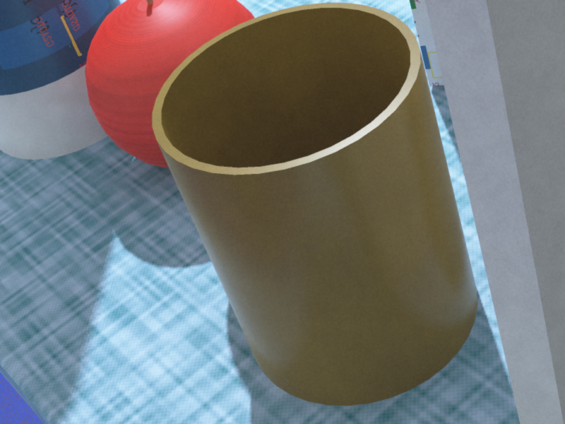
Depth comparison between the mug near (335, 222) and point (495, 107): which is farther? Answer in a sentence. Ranking the mug near (335, 222) and point (495, 107) by depth, the farther comes out as the mug near (335, 222).
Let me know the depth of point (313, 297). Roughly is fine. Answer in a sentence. From where the picture was taken, point (313, 297) is about 34 cm away.
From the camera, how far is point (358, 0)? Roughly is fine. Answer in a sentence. Relative to the camera, point (358, 0) sits at a depth of 57 cm.
